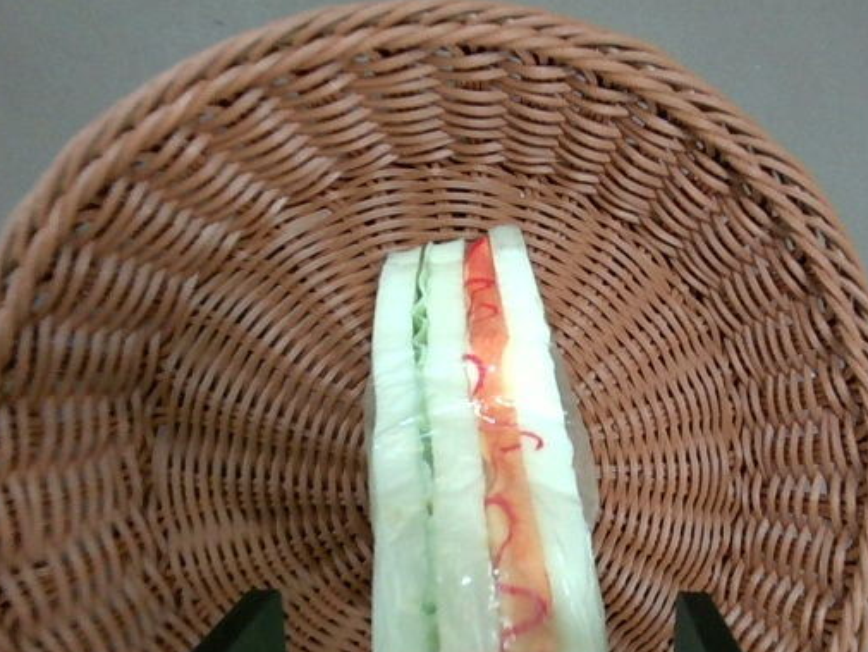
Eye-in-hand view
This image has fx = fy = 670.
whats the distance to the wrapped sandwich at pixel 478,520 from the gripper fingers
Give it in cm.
The straight-line distance between the gripper tips and the wrapped sandwich at pixel 478,520 is 2.6 centimetres.
